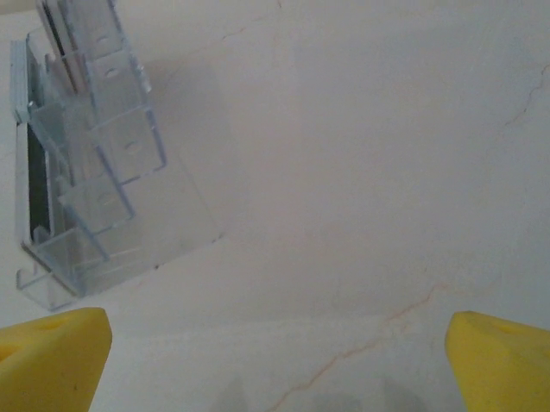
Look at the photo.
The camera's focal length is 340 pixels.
<question>What's the distance from my viewpoint to point 354,90? Answer in centimeters.</question>
<answer>24.0 cm</answer>
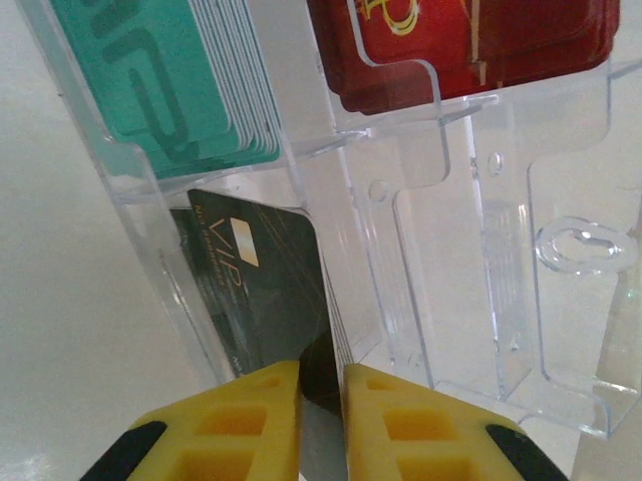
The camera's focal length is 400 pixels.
<question>What's the distance from my viewpoint to point 326,159? Answer in centimeters.</question>
<answer>15.3 cm</answer>
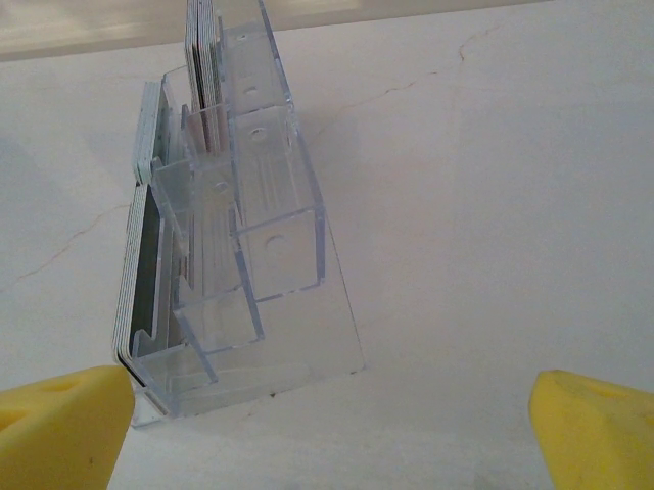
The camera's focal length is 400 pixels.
<question>What's the distance from my viewpoint to point 571,236? Answer in centimeters.</question>
<answer>18.3 cm</answer>
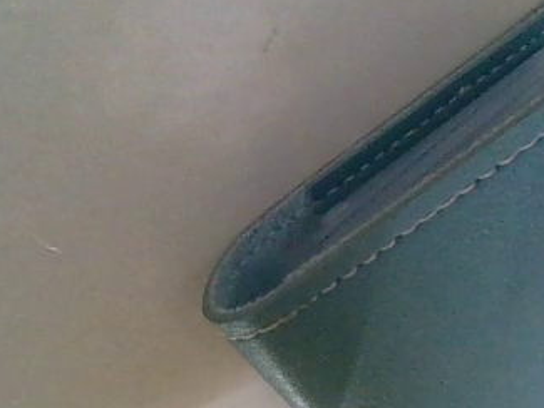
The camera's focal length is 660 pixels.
<question>What's the distance from my viewpoint to point 97,224? Answer in centimeters.</question>
<answer>9.3 cm</answer>
